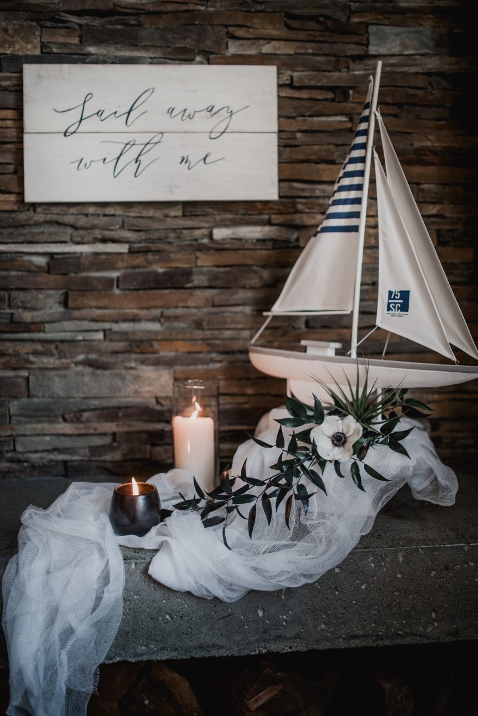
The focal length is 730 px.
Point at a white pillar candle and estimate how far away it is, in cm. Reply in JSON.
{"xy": [195, 446], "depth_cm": 136.5}
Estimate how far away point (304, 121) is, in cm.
151.6
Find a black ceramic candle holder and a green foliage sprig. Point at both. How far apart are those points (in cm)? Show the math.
Black ceramic candle holder: pixel (134, 509), depth ≈ 116.2 cm
Green foliage sprig: pixel (306, 455), depth ≈ 118.5 cm
Difference in the image plane ≈ 28.6 cm
Depth difference = 118.5 - 116.2 = 2.3 cm
Total distance = √(difference in the image plane² + depth difference²) = √(28.6² + 2.3²) = 28.7 cm
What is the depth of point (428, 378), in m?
1.231
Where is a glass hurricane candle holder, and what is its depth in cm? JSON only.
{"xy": [196, 429], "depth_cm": 136.4}
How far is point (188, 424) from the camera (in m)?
1.364
